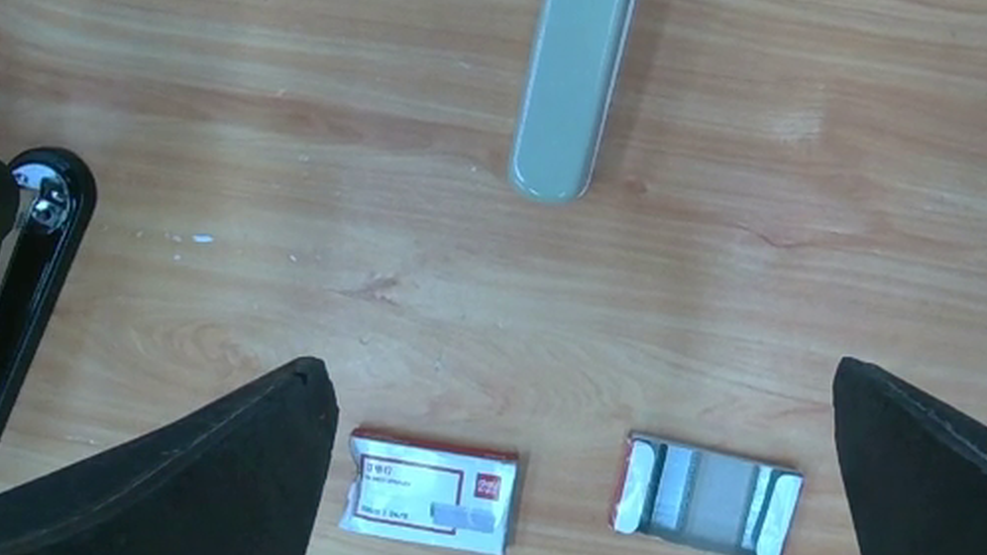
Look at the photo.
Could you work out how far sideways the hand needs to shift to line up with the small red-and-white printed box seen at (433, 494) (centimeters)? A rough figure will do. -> 5 to the left
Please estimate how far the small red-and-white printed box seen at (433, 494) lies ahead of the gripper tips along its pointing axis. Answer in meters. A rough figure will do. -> 0.07
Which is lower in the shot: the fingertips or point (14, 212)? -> the fingertips
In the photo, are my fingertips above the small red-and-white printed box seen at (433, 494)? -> yes
